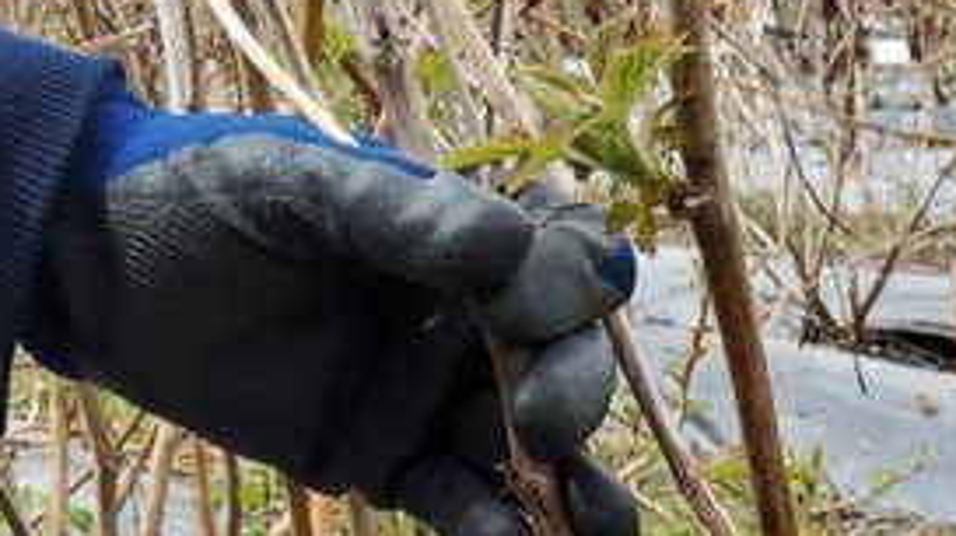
What's the distance from my viewpoint to the gray glove at pixel <341, 313>? No need to be exact. Answer in a sentence. Relative to the camera, the gray glove at pixel <341, 313> sits at a depth of 89 cm.
